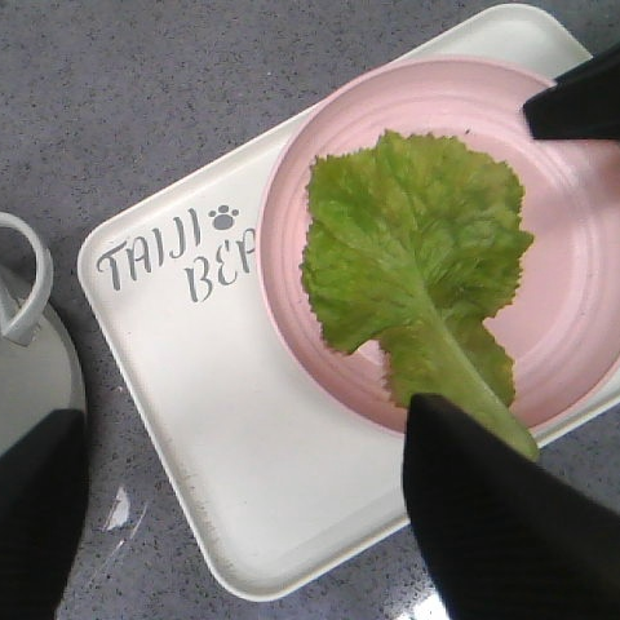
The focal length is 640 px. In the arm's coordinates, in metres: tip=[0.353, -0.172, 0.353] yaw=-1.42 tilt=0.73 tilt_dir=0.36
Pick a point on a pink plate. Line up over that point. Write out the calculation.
Pink plate: pixel (568, 330)
Spot straight below the gripper: (315, 485)
Error right in the picture ≈ 0.142 m
Error up in the picture ≈ 0.082 m
Picture right, in the arm's axes = (cos(yaw), sin(yaw)) = (cos(-1.42), sin(-1.42)) = (0.150, -0.989)
Picture up, in the arm's axes = (-sin(yaw), cos(yaw)) = (0.989, 0.150)
Move = error right × picture right + error up × picture up = 0.142 × (0.150, -0.989) + 0.082 × (0.989, 0.150) = (0.102, -0.128) m
Goal = tip + move = (0.353, -0.172) + (0.102, -0.128) = (0.455, -0.300) m
Length of the move = √(0.102² + (-0.128)²) = 0.164 m
Already lined up (within 0.02 m)? 0.164 ≥ 0.02, so no
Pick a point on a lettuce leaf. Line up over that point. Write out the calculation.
Lettuce leaf: pixel (416, 242)
Spot straight below the gripper: (315, 485)
Error right in the picture ≈ 0.059 m
Error up in the picture ≈ 0.116 m
Picture right, in the arm's axes = (cos(yaw), sin(yaw)) = (cos(-1.42), sin(-1.42)) = (0.150, -0.989)
Picture up, in the arm's axes = (-sin(yaw), cos(yaw)) = (0.989, 0.150)
Move = error right × picture right + error up × picture up = 0.059 × (0.150, -0.989) + 0.116 × (0.989, 0.150) = (0.124, -0.041) m
Goal = tip + move = (0.353, -0.172) + (0.124, -0.041) = (0.477, -0.213) m
Length of the move = √(0.124² + (-0.041)²) = 0.131 m
Already lined up (within 0.02 m)? 0.131 ≥ 0.02, so no
